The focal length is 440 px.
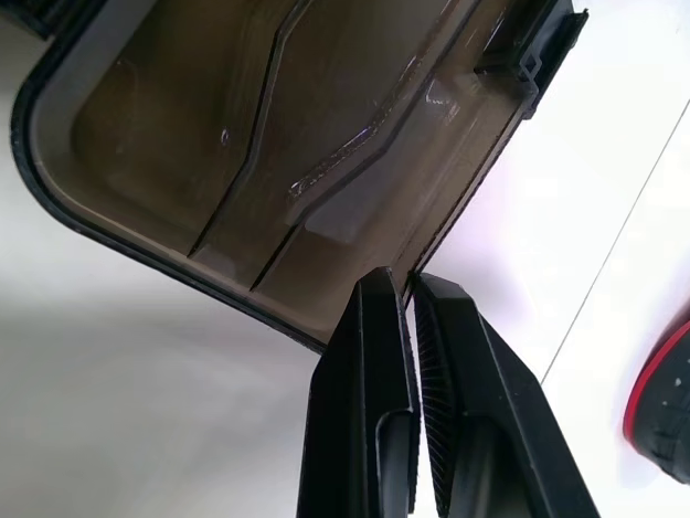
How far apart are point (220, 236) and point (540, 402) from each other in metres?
0.066

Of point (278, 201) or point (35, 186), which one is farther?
point (278, 201)

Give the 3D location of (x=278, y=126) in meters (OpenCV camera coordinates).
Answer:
(-0.014, -0.029, 0.094)

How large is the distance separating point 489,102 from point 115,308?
102 millimetres

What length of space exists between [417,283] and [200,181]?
49mm

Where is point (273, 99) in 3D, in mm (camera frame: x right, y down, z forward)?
(-15, -34, 92)

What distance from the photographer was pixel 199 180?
87 mm

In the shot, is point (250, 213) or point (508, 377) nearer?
point (508, 377)

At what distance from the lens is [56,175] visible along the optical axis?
70 millimetres

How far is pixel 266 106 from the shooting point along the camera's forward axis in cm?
9.1

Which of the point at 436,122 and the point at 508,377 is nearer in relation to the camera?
the point at 508,377

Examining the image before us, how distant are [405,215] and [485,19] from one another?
0.054 m

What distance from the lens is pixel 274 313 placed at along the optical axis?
9.5cm

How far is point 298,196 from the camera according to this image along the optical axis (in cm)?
9.9

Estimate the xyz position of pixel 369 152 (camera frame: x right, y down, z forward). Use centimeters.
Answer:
(0.6, -2.6, 10.6)

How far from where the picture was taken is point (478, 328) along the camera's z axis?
0.233 feet

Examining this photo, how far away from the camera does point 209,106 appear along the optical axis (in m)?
0.085

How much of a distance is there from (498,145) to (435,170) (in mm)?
21

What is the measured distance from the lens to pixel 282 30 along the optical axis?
0.292 feet

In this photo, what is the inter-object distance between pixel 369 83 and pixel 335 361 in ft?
0.218

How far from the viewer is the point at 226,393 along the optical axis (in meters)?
0.095
